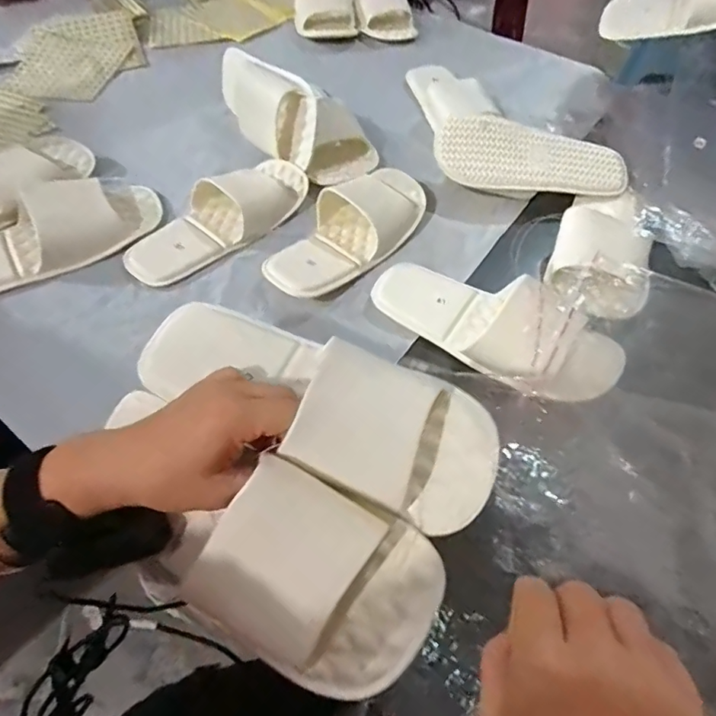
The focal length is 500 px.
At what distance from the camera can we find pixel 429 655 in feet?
1.075

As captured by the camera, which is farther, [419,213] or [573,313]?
[419,213]

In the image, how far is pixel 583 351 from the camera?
0.470 meters

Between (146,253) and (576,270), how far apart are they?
18.30 inches

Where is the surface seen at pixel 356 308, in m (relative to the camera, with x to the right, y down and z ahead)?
(-0.001, -0.053, 0.542)

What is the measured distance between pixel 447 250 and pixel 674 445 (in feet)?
1.004

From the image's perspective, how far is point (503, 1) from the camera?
3.992 feet

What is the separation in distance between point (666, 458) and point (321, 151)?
1.610 feet

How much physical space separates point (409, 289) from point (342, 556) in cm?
30.4

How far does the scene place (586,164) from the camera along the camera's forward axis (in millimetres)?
631

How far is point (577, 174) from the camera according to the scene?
630mm

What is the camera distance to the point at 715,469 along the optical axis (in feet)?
1.280

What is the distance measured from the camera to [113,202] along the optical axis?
586 millimetres

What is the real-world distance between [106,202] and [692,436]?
638 millimetres

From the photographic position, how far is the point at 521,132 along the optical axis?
63.7cm

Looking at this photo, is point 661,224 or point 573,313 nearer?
point 573,313

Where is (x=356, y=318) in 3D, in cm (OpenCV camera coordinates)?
(-0.2, -4.3, 54.0)

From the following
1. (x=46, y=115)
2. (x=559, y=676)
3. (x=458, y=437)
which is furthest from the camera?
(x=46, y=115)

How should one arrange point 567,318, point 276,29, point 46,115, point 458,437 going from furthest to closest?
point 276,29 → point 46,115 → point 567,318 → point 458,437

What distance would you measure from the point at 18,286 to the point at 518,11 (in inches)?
52.11

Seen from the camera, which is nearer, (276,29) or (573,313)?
(573,313)

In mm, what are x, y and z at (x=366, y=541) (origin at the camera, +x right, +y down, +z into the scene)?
(5, 108, 296)

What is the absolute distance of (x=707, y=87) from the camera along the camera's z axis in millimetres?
644
